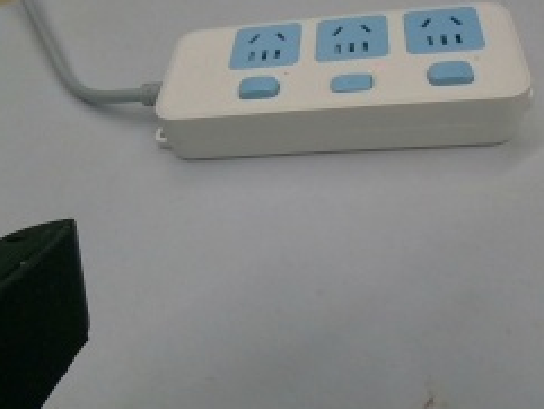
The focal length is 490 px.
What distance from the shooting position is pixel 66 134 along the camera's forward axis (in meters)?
0.280

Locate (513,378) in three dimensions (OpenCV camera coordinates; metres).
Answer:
(0.080, 0.058, 0.157)

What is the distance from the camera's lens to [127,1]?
363 millimetres

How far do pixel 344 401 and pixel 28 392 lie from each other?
11.4 cm

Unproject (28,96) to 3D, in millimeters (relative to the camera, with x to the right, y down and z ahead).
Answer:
(-151, -67, 310)

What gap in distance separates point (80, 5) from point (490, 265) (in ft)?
1.114

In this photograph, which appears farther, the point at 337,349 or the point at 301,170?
the point at 301,170

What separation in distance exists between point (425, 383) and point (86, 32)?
313 mm

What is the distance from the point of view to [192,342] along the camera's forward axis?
18.6 cm

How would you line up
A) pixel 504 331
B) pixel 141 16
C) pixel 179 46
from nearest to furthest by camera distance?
pixel 504 331
pixel 179 46
pixel 141 16

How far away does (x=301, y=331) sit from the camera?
0.181 m

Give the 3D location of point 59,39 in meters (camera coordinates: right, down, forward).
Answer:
(-0.146, -0.114, 0.346)

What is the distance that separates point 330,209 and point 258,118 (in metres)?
0.051

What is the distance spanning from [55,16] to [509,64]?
31.5cm

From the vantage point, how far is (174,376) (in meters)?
0.179

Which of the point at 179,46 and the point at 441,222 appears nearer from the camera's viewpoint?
the point at 441,222

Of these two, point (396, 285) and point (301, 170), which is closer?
point (396, 285)

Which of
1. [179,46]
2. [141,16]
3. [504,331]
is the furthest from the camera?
[141,16]

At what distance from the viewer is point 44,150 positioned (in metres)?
0.275

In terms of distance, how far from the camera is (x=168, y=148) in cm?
25.7

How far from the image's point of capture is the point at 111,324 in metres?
0.198

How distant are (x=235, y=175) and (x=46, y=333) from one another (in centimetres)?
16.2

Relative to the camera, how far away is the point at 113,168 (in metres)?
0.255
